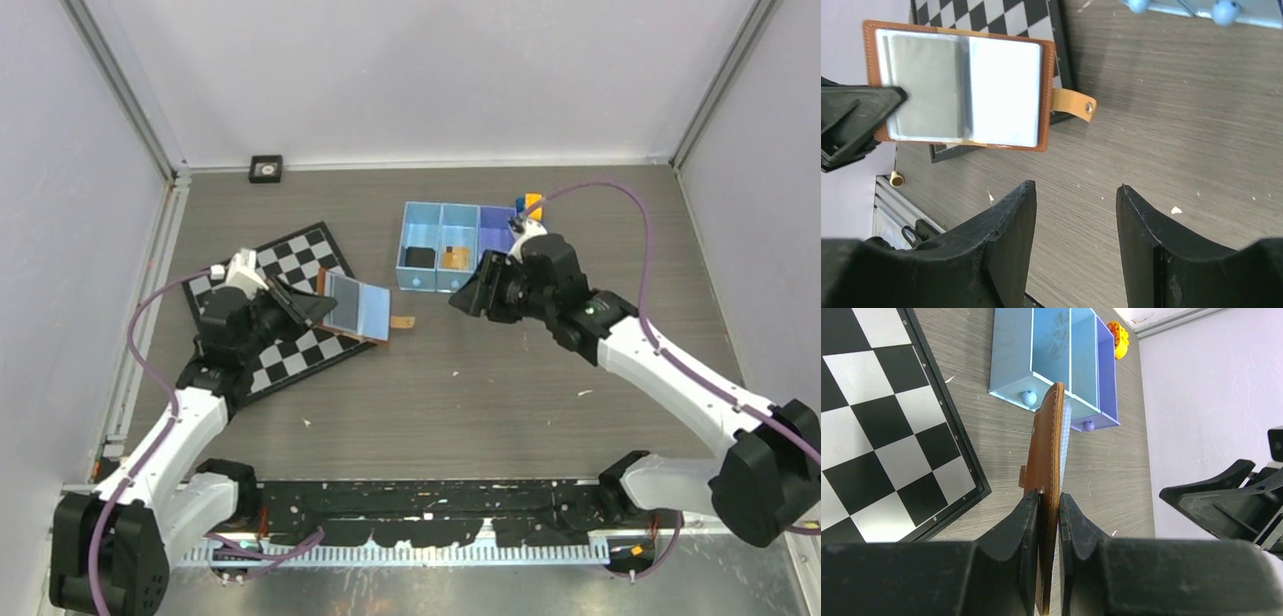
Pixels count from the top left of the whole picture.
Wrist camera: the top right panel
In this image, the grey card located at (x=923, y=85) sits on the gripper's left.
Projected onto the approach axis, the distance from the fingertips to the grey card located at (x=923, y=85) comes to 14 cm.
